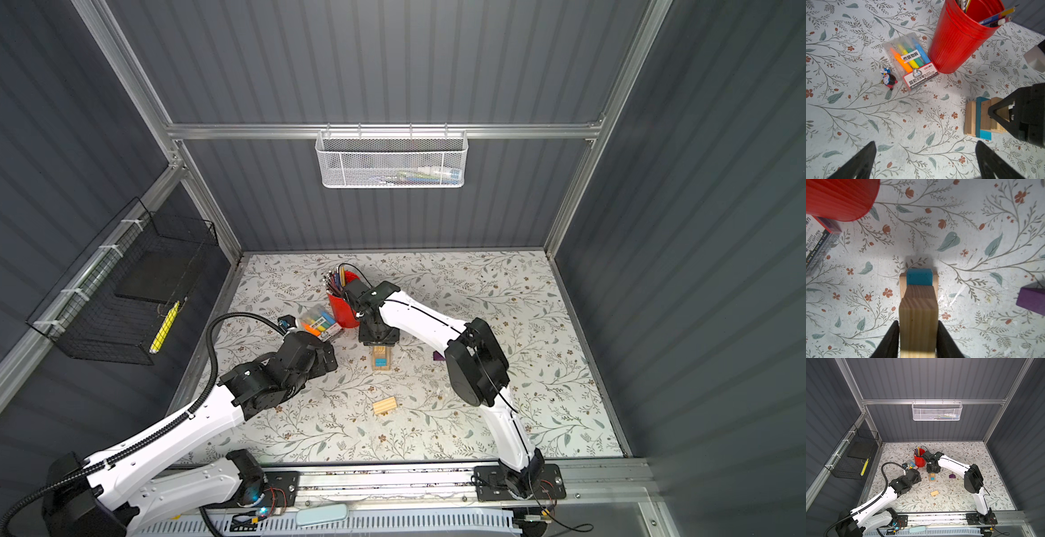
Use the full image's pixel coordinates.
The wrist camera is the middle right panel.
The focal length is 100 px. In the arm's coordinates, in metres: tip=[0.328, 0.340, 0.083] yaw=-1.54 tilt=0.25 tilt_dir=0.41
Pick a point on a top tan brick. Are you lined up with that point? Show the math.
Top tan brick: pixel (918, 316)
Spot straight below the gripper: (916, 326)
Gap right in the image ≈ 0.003 m
Gap up in the image ≈ 0.021 m
Image right, in the arm's axes = (cos(yaw), sin(yaw)) = (cos(-1.54), sin(-1.54)) = (0.031, -1.000)
Image up, in the arm's axes = (-sin(yaw), cos(yaw)) = (1.000, 0.031)
Move = gap right × image right + gap up × image up = 0.003 × (0.031, -1.000) + 0.021 × (1.000, 0.031) = (0.021, -0.002) m
New position = tip + move = (0.328, 0.340) + (0.021, -0.002) = (0.349, 0.338) m
Distance to move = √(0.021² + (-0.002)²) = 0.021 m
Lined up (within 0.02 m)? 0.021 ≥ 0.02, so no
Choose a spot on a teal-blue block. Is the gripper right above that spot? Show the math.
Teal-blue block: pixel (919, 276)
Spot straight below the gripper: (916, 326)
Gap right in the image ≈ 0.000 m
Gap up in the image ≈ 0.036 m
Image right, in the arm's axes = (cos(yaw), sin(yaw)) = (cos(-1.54), sin(-1.54)) = (0.031, -1.000)
Image up, in the arm's axes = (-sin(yaw), cos(yaw)) = (1.000, 0.031)
Move = gap right × image right + gap up × image up = 0.000 × (0.031, -1.000) + 0.036 × (1.000, 0.031) = (0.036, 0.001) m
New position = tip + move = (0.328, 0.340) + (0.036, 0.001) = (0.364, 0.341) m
Distance to move = √(0.036² + 0.001²) = 0.036 m
Lined up (within 0.02 m)? 0.036 ≥ 0.02, so no
